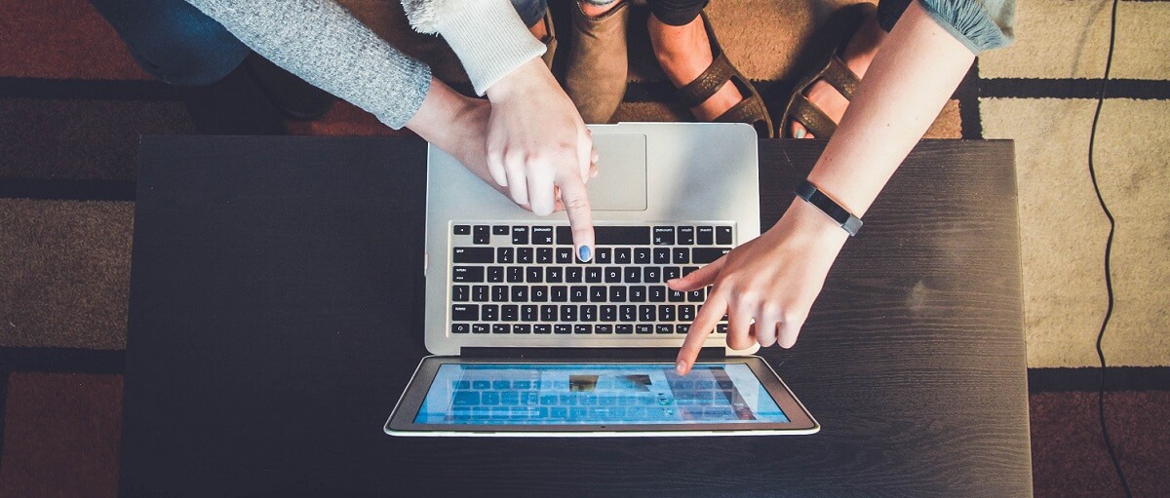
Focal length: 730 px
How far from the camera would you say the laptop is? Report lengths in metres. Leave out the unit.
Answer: 0.653
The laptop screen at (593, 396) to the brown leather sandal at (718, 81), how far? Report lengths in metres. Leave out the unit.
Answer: 0.588
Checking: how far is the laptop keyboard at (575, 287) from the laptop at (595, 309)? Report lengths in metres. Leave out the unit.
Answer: 0.026
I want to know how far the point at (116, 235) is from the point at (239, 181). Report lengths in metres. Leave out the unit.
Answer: 0.585
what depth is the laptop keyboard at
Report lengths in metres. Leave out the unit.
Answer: 0.653
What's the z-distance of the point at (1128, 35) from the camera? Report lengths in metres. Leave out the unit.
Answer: 1.126
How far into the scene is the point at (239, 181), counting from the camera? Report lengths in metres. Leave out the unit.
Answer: 0.666
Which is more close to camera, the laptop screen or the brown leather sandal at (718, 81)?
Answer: laptop screen
